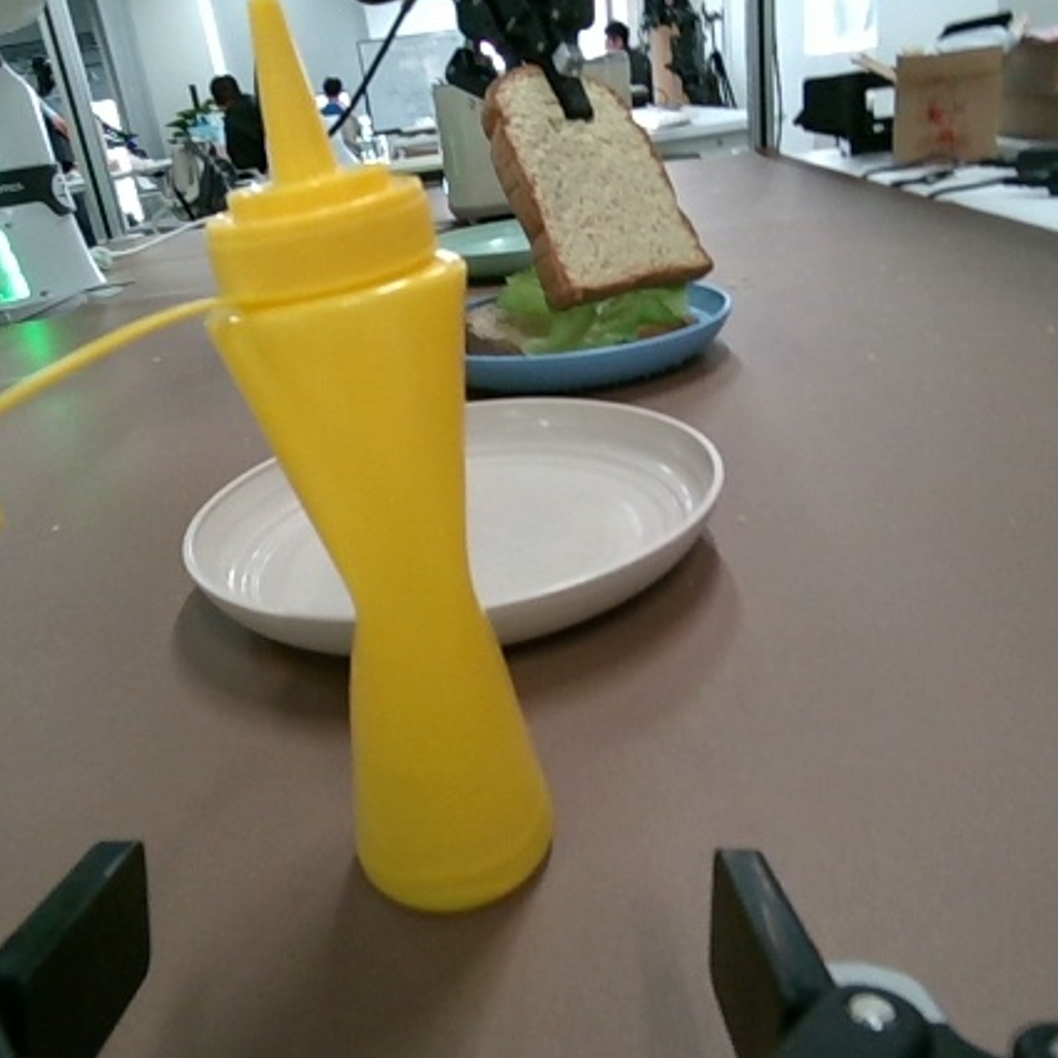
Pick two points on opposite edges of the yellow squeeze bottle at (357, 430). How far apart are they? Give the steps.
True size: about 16.0 cm
Edge pixels: (298, 58), (434, 909)
Size in the image = sqrt((434 - 298)^2 + (909 - 58)^2) = 862 px
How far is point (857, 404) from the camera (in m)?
0.46
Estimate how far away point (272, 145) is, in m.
0.15
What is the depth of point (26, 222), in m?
1.04
